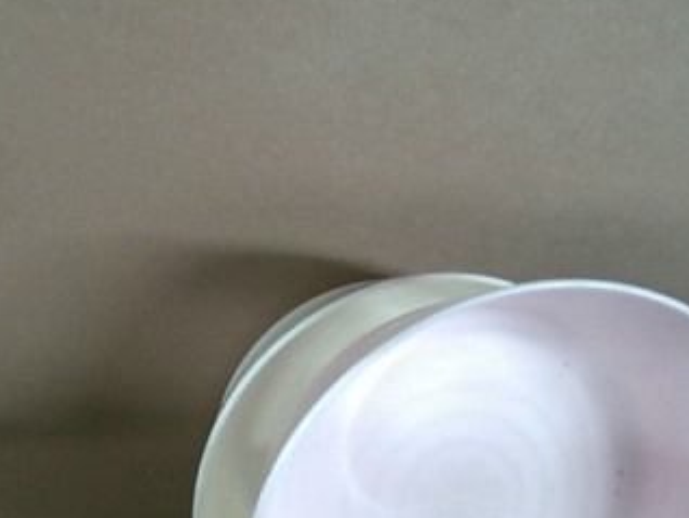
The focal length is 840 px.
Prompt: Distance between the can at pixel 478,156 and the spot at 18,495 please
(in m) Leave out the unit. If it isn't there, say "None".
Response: None

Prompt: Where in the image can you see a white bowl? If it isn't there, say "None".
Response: 267,389

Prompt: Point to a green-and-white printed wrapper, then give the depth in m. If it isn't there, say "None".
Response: None

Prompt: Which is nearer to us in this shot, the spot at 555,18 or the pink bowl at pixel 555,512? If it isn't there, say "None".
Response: pink bowl at pixel 555,512

